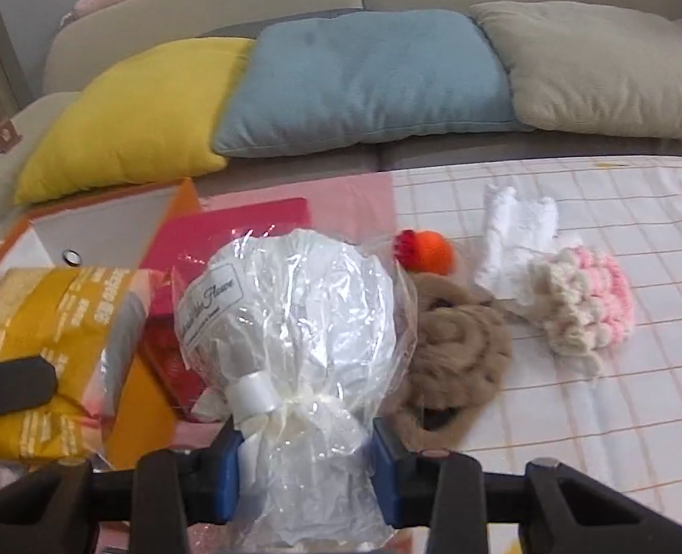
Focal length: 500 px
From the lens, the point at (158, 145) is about 69 cm away.
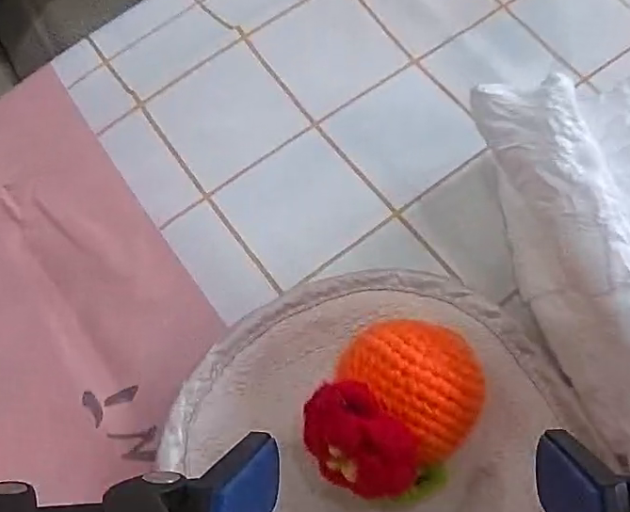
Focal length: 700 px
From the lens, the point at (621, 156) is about 18 cm away.
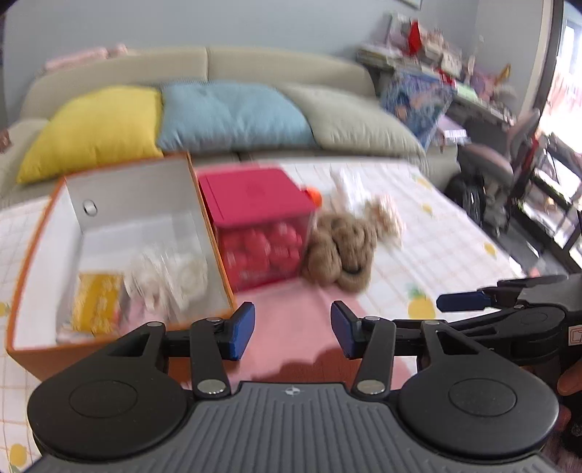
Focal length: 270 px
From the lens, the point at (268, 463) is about 4 cm away.
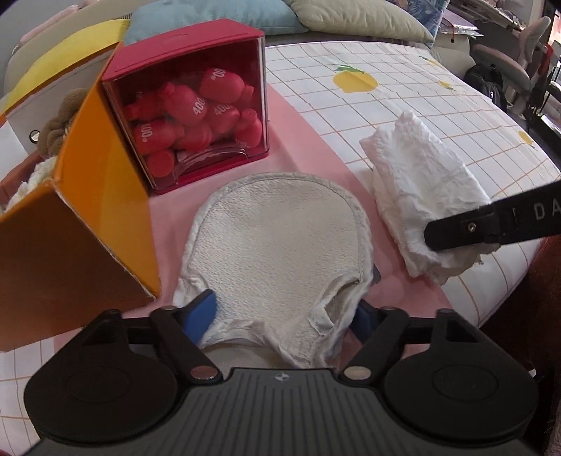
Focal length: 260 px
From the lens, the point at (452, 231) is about 12 cm away.
